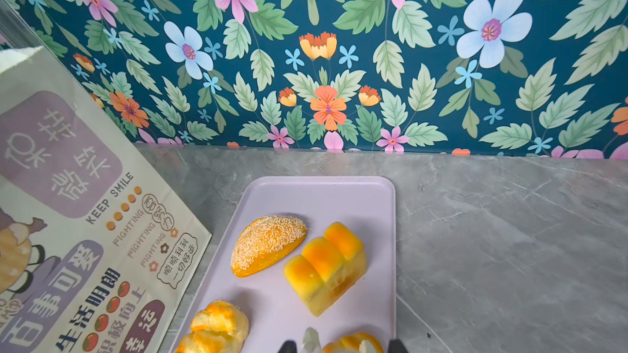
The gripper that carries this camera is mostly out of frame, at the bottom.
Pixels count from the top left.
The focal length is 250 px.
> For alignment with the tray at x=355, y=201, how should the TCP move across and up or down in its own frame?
1.1 in right, 3.3 in down.
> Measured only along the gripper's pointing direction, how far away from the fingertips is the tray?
Approx. 12.3 in.
